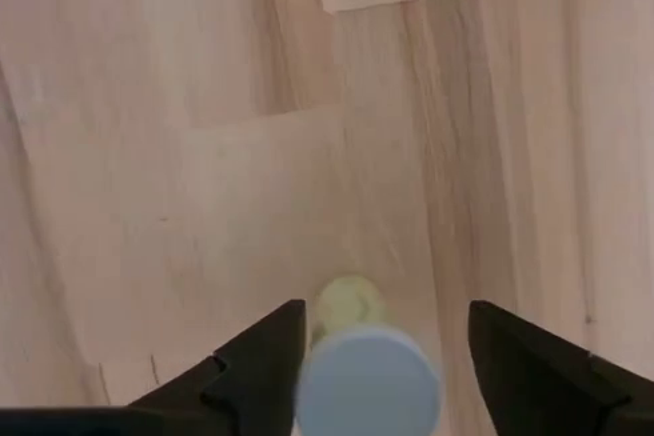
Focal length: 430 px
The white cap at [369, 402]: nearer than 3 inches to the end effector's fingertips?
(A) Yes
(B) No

(A)

